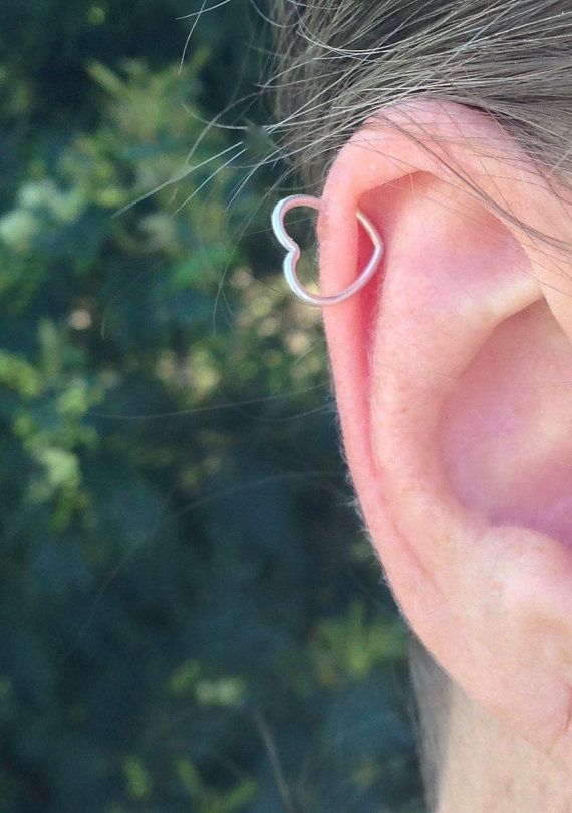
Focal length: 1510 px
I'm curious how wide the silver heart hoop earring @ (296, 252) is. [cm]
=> approximately 1.1 centimetres
